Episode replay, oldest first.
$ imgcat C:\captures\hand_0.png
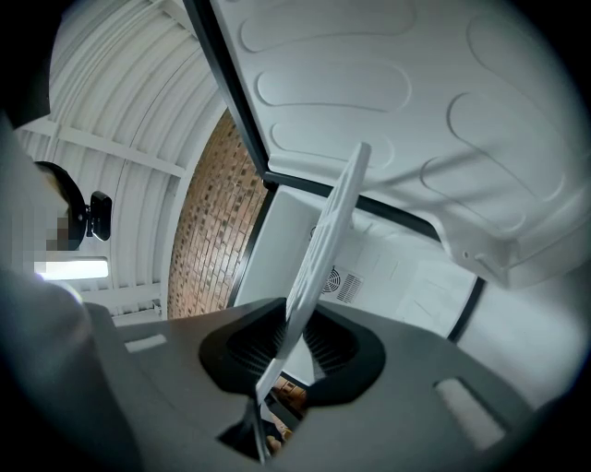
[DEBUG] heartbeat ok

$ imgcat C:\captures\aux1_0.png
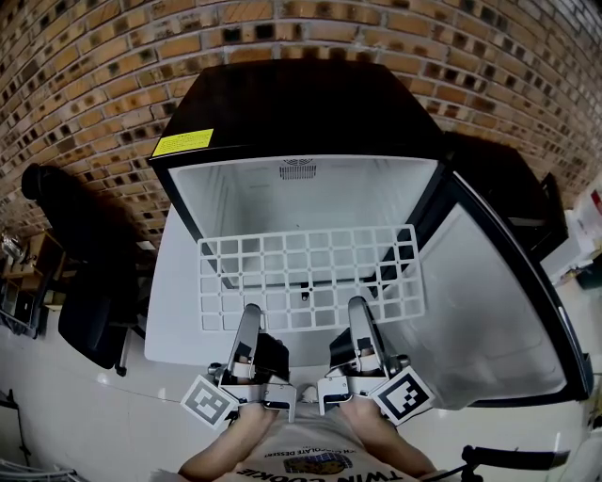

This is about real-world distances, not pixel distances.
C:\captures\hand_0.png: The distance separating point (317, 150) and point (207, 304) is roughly 118.8 cm.
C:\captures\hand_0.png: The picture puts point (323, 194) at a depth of 20.8 cm.
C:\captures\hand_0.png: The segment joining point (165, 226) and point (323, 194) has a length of 199.7 cm.
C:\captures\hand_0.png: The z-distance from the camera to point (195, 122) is 116.2 cm.
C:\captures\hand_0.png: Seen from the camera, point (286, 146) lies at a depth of 16.1 cm.
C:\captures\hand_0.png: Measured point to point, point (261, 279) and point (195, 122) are 196.4 cm apart.
